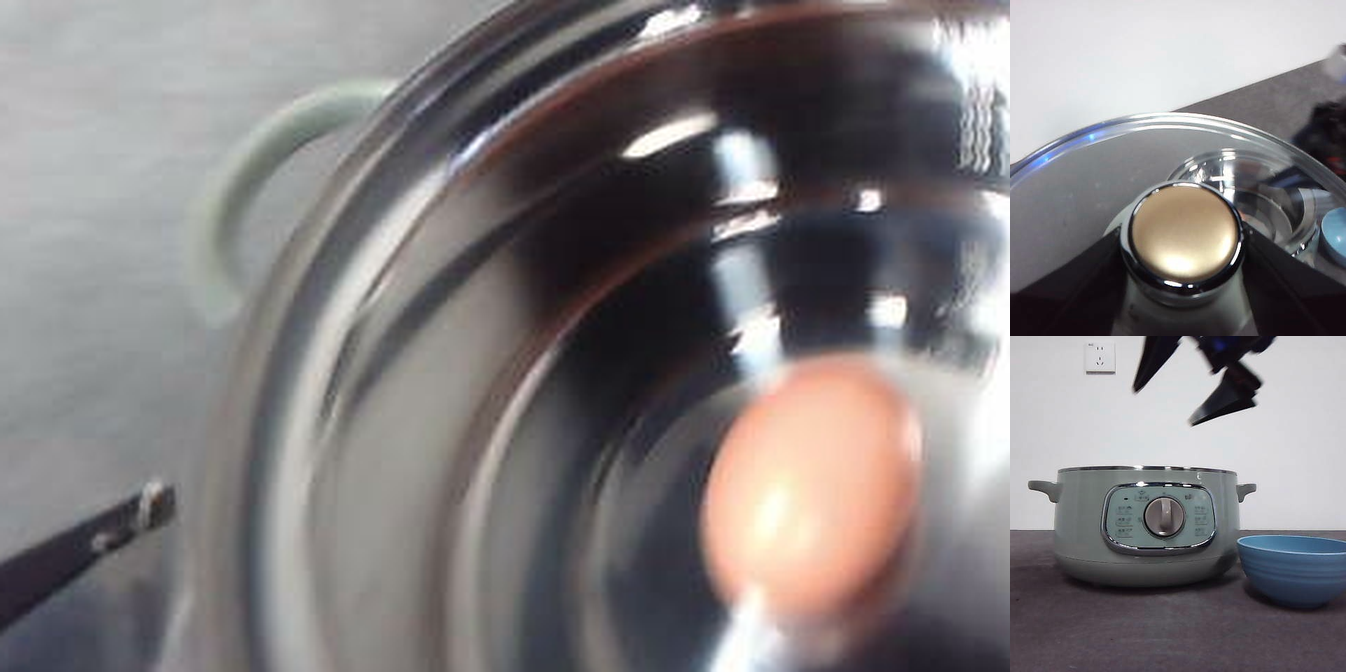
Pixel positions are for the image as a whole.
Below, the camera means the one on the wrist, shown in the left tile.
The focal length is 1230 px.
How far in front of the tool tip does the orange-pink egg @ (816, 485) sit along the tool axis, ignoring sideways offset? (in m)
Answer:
0.108
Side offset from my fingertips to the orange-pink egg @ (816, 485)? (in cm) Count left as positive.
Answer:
-4.0
